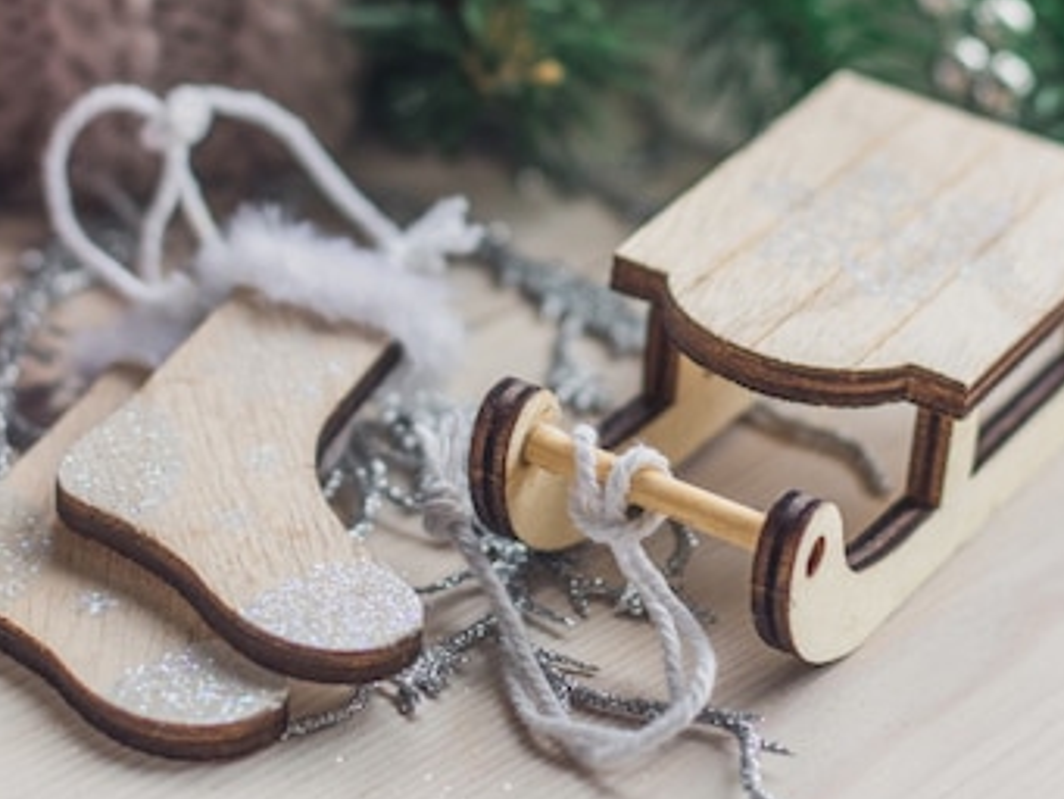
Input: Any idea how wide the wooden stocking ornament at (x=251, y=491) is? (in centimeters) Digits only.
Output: 3.8
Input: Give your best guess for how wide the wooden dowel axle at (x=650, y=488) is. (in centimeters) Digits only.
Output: 0.5
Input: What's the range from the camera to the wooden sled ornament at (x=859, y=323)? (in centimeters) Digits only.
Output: 42.0
